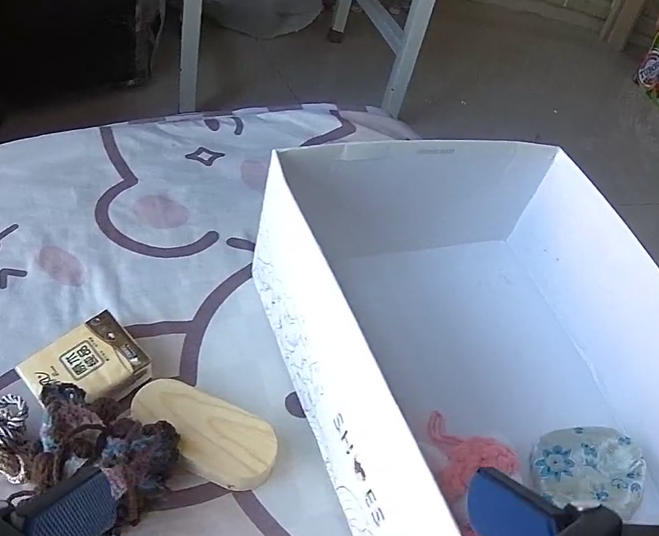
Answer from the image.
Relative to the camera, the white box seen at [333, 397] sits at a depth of 285mm.
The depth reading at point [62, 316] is 350mm.
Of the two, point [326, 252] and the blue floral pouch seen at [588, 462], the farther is point [326, 252].
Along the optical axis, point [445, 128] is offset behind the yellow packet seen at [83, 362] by 658mm.
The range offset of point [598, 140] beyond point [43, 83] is 364mm.
